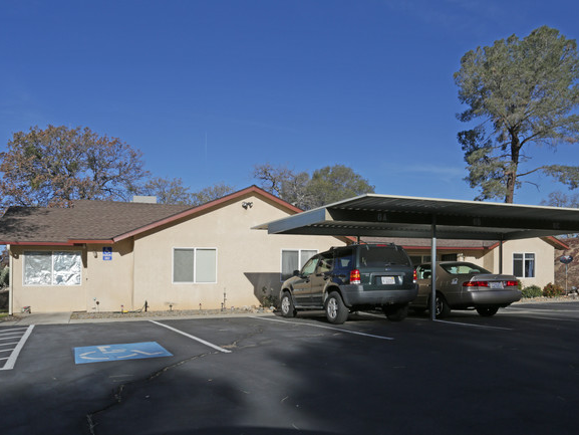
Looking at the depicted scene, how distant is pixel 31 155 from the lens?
36771mm

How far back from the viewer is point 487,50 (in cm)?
3267

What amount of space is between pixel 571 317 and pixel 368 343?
24.3 feet

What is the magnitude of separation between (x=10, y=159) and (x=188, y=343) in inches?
1272

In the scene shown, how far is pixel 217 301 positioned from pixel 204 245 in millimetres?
2029

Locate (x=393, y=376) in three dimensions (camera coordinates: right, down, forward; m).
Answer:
(1.33, 2.02, 6.69)

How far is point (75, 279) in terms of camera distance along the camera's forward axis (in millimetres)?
18780

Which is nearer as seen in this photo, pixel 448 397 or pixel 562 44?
pixel 448 397

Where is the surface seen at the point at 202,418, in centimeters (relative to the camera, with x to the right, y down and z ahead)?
(-84, 193, 510)

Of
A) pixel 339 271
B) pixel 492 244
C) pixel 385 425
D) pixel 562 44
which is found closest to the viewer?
pixel 385 425

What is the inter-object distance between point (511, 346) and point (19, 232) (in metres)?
16.0

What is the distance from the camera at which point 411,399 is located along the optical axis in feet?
18.4

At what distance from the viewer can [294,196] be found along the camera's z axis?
49.9 m

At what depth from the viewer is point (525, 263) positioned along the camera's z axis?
89.1 feet

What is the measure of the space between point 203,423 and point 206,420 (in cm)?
9

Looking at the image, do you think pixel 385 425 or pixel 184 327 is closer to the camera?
pixel 385 425

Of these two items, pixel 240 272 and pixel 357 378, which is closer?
pixel 357 378

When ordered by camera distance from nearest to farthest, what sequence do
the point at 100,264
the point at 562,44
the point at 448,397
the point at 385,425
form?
the point at 385,425, the point at 448,397, the point at 100,264, the point at 562,44

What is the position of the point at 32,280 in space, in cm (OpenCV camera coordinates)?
(-879, 216, 1826)

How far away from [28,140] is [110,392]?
3516 cm

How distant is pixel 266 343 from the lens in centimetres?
976

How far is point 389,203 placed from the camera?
1250cm

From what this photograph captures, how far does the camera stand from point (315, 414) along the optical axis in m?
5.17
